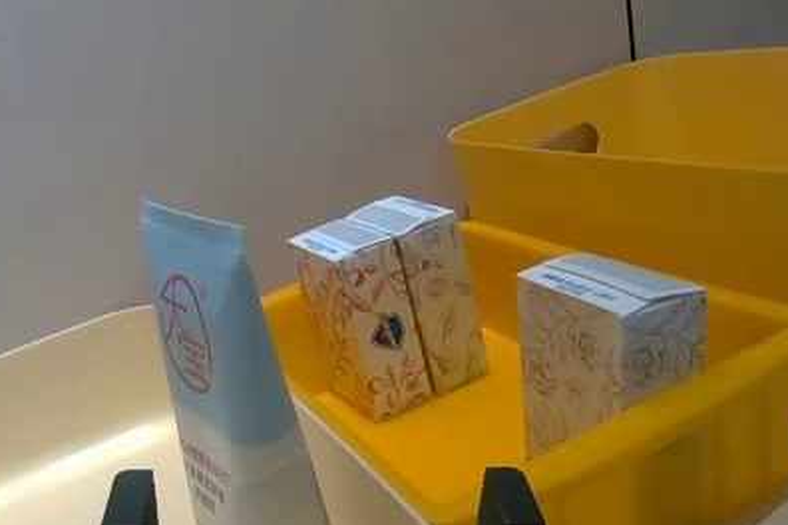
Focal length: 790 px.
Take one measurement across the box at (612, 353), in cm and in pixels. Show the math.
Actual span ≈ 6.9 cm
Edges: (523, 357), (705, 349)
Span in pixels = √((705 - 523)² + (357 - 349)²) = 182 px
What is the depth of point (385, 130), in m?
0.514
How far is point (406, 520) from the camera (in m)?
0.240
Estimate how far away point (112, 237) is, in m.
0.466
